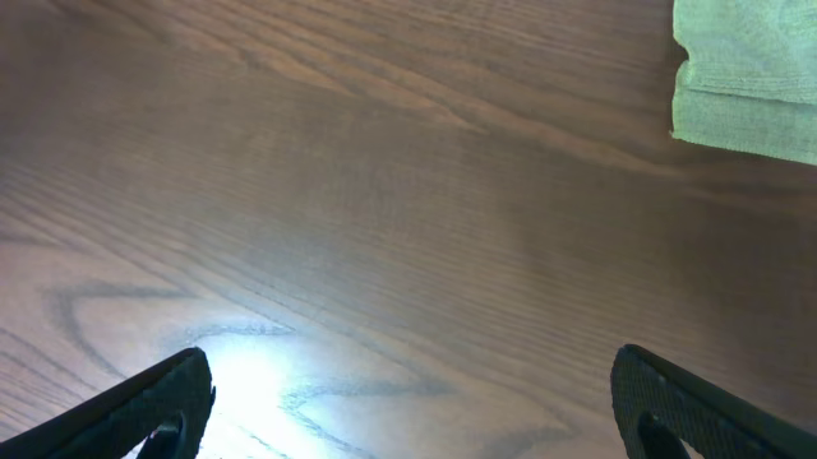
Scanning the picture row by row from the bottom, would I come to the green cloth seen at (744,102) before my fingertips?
No.
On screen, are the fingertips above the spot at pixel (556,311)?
No.
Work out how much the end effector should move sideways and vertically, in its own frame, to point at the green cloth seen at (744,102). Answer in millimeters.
Right: 234 mm, up: 32 mm.
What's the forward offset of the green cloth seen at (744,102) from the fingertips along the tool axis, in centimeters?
About 22.4 cm.
